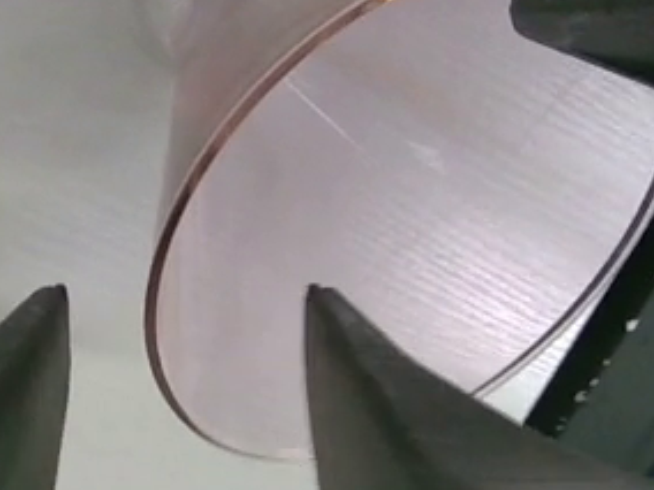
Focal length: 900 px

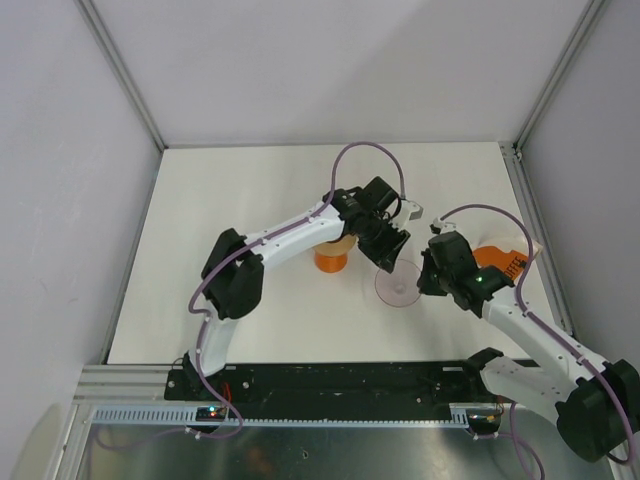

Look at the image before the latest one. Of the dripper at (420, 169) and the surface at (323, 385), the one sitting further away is the dripper at (420, 169).
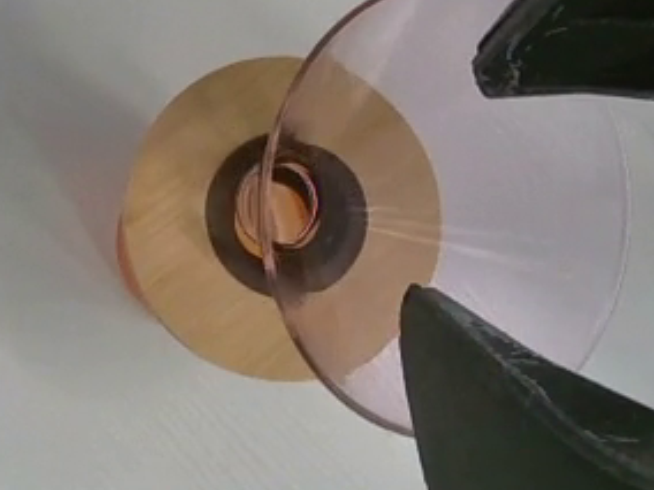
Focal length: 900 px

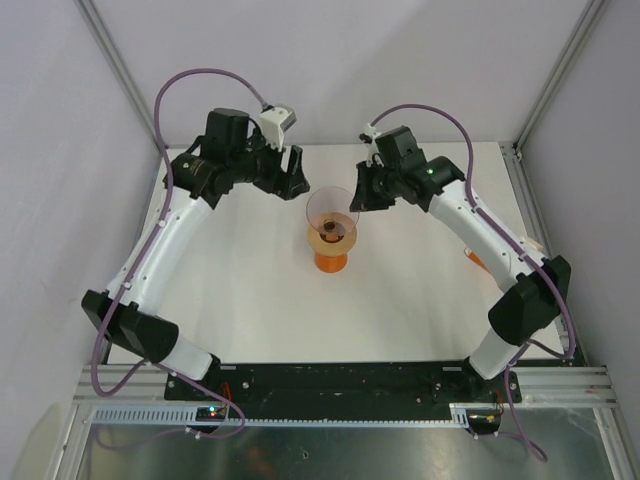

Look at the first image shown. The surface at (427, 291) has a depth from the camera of 30.1cm.
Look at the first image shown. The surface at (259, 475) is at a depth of 29.8cm.
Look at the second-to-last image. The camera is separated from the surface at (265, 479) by 46.4cm.
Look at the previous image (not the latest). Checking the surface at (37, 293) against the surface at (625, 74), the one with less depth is the surface at (625, 74).
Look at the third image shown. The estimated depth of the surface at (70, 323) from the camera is 43.7cm.
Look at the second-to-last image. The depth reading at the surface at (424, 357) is 14.0cm.
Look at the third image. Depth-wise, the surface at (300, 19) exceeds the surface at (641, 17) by 26.4cm.
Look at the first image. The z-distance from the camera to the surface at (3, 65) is 21.4cm.
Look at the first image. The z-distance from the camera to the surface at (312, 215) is 27.0cm.
